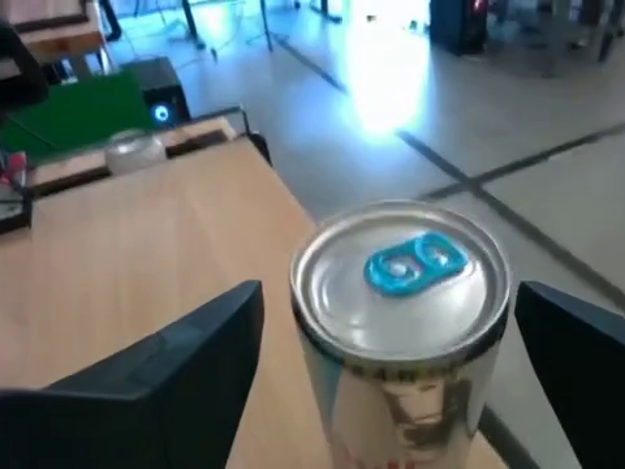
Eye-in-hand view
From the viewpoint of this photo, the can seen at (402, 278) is 98 mm away.
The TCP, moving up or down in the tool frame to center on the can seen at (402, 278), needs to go 11 mm up.
